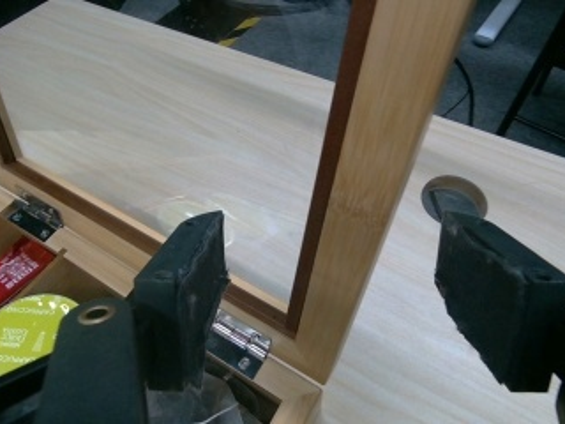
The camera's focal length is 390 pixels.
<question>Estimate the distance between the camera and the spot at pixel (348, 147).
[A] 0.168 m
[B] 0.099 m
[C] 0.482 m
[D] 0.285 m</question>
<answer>[B]</answer>
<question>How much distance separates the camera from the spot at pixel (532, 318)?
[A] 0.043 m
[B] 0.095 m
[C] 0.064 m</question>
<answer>[C]</answer>
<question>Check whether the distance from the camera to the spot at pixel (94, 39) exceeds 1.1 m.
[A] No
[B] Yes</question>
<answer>[A]</answer>
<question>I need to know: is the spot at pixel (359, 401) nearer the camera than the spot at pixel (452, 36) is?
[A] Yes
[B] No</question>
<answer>[B]</answer>
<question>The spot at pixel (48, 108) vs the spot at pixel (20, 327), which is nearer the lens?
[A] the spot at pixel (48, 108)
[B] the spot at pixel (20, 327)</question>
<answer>[B]</answer>
